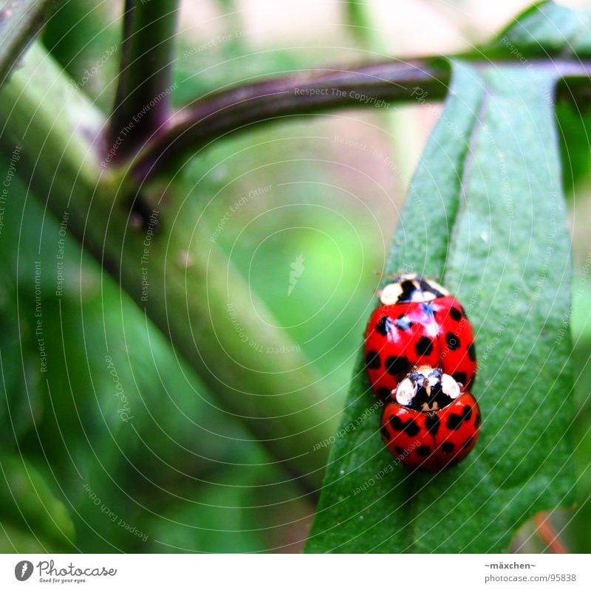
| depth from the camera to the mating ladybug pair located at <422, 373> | 2 in |
